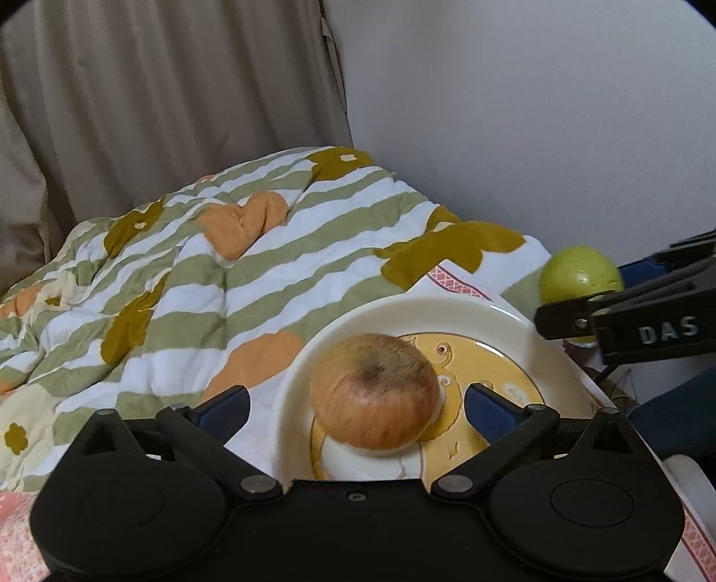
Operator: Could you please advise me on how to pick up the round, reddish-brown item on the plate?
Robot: Please grip it gently around its sides so that it doesn't bruise or roll away.
Operator: Could you estimate how far the cream plate seen at <528, 334> is from the camera in mm? Number only.
Robot: 218
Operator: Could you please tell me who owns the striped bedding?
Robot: Sorry, I can't tell from the photo.
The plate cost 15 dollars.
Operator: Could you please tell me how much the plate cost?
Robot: It cost 15 dollars.
Operator: From this vantage point, how far off is the spot at <408, 135> in mm? Number only.
Robot: 890
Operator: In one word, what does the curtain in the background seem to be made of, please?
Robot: Fabric
